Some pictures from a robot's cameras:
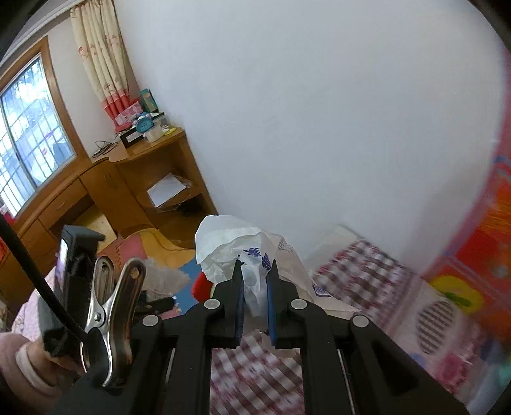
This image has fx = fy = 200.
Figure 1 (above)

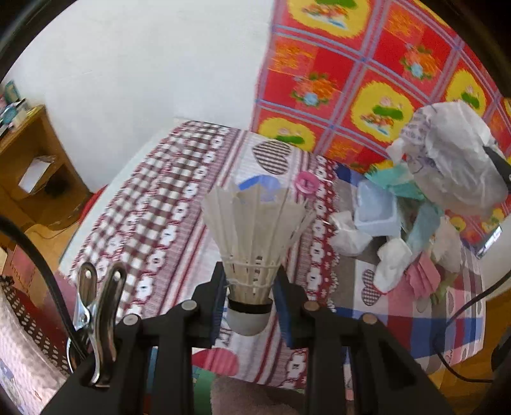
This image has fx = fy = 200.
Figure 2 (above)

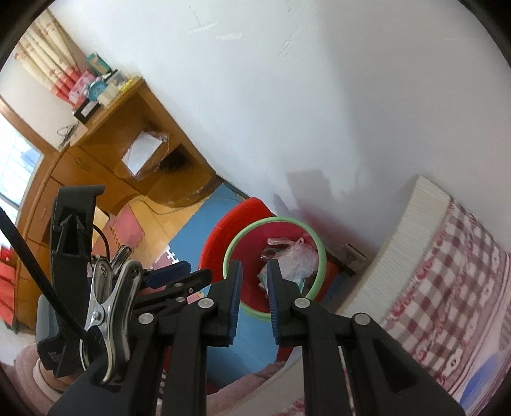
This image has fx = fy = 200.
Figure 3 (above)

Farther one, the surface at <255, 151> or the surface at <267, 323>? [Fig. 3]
The surface at <267, 323>.
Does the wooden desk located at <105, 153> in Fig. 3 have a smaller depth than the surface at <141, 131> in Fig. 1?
Yes.
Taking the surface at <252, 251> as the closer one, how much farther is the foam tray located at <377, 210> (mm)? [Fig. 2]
~166 millimeters.
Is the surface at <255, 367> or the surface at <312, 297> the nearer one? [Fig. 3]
The surface at <312, 297>.
